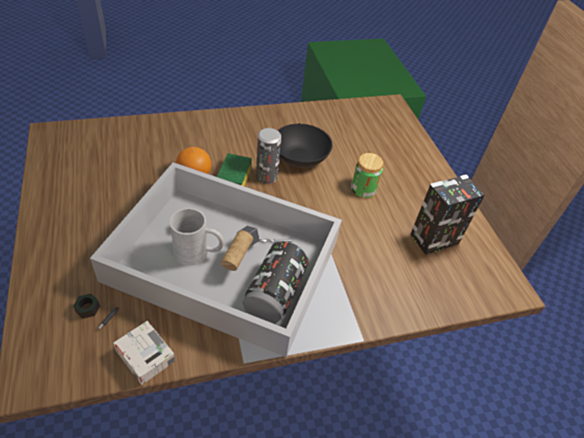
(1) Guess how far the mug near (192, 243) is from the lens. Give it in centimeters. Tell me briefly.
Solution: The distance between the lens and the mug near (192, 243) is 98.0 cm.
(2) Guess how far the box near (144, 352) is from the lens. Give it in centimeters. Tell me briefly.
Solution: The distance between the lens and the box near (144, 352) is 86.6 cm.
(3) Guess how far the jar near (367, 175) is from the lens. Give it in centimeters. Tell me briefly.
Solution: The distance between the lens and the jar near (367, 175) is 115.7 cm.
